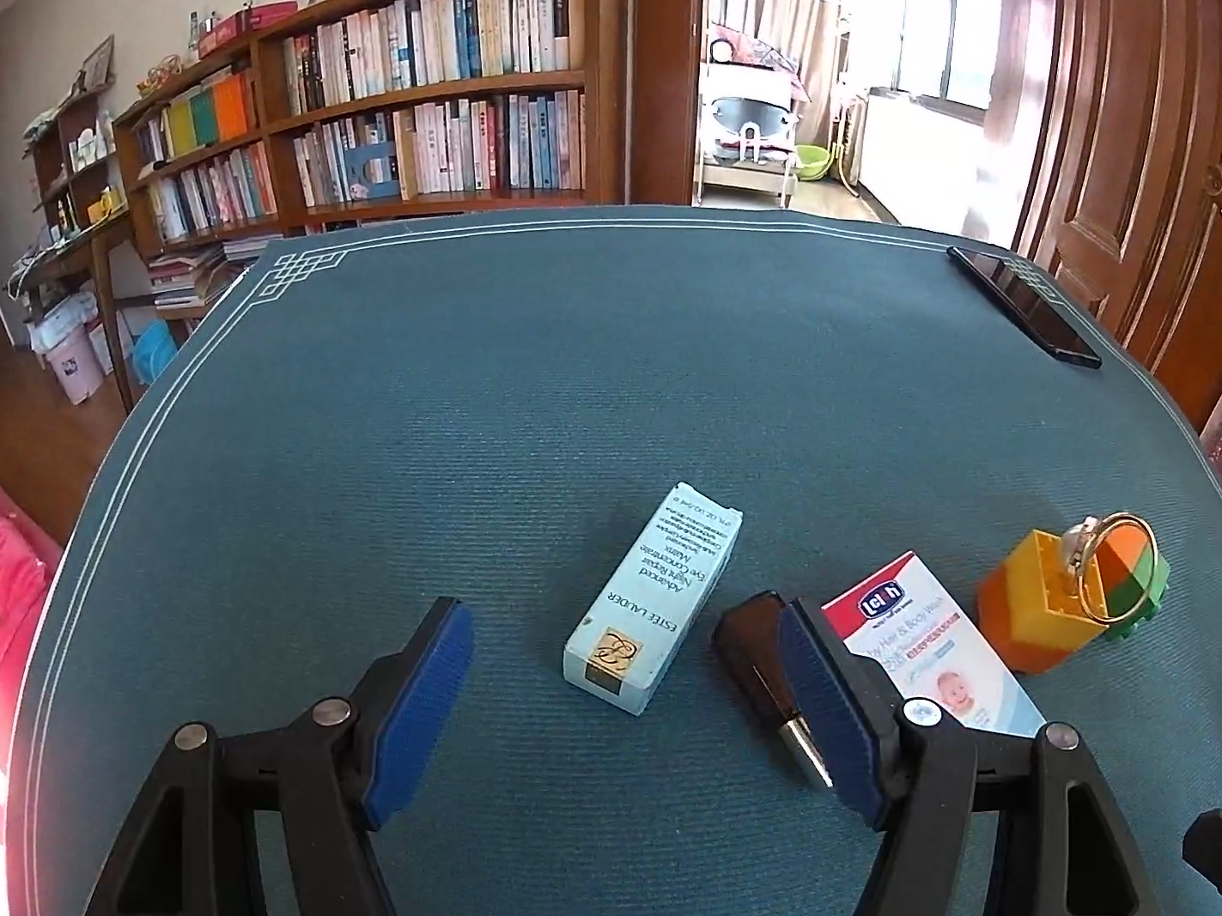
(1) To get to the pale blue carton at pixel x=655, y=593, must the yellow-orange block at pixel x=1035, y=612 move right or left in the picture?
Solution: left
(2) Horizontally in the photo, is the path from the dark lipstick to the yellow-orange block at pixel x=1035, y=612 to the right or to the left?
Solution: right
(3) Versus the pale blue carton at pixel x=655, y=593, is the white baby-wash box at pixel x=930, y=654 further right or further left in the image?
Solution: right
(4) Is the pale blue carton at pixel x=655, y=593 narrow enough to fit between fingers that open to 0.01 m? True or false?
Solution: false
